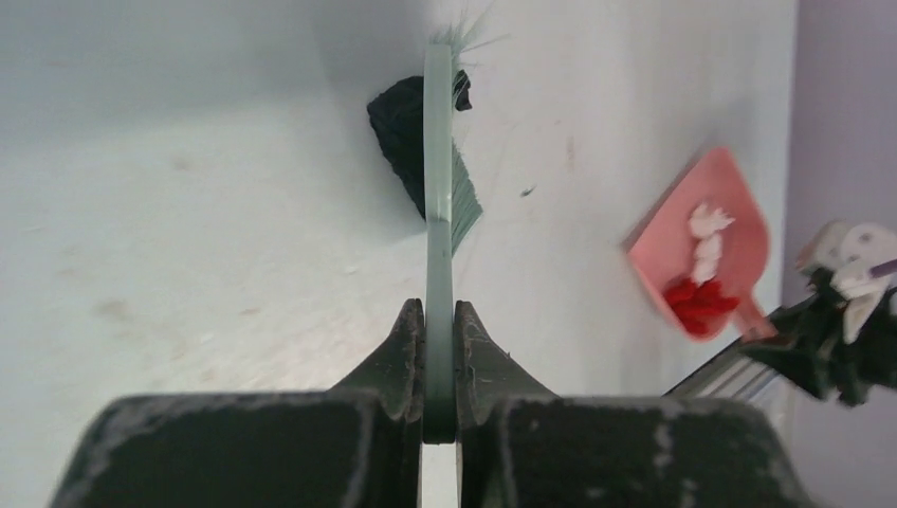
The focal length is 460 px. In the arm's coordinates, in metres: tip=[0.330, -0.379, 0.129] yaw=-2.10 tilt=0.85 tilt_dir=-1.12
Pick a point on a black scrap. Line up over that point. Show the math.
Black scrap: at (400, 138)
Going straight down, the gripper lands at: (333, 252)
Error right in the picture ≈ 0.036 m
Error up in the picture ≈ 0.059 m
Picture right, in the arm's axes = (cos(yaw), sin(yaw)) = (cos(-2.10), sin(-2.10)) = (-0.505, -0.863)
Picture up, in the arm's axes = (-sin(yaw), cos(yaw)) = (0.863, -0.505)
Move = error right × picture right + error up × picture up = 0.036 × (-0.505, -0.863) + 0.059 × (0.863, -0.505) = (0.033, -0.061) m
Target = tip + move = (0.330, -0.379) + (0.033, -0.061) = (0.363, -0.440) m
Length of the move = √(0.033² + (-0.061)²) = 0.069 m
Already lined up (within 0.02 m)? 0.069 ≥ 0.02, so no
